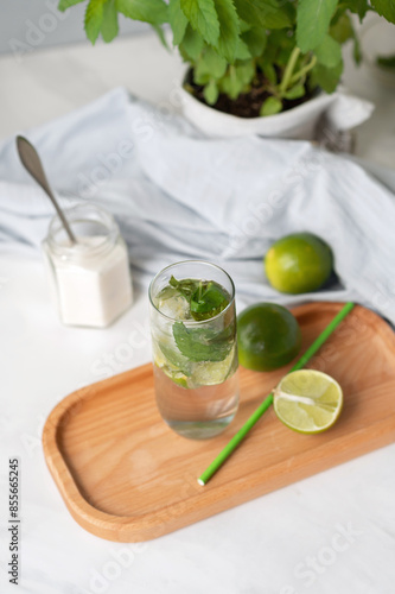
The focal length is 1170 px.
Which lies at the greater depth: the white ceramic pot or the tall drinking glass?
That's the white ceramic pot.
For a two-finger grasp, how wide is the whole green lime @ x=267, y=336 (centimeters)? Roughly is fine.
I'd estimate 5 centimetres.
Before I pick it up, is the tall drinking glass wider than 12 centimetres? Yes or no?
No.
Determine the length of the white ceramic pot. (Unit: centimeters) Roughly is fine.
16 centimetres, roughly.
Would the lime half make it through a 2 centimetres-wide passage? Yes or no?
No.
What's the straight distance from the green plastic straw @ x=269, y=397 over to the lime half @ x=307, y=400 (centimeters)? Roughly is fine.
approx 3 centimetres
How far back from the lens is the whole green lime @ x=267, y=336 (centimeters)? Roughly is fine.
I'd estimate 88 centimetres.
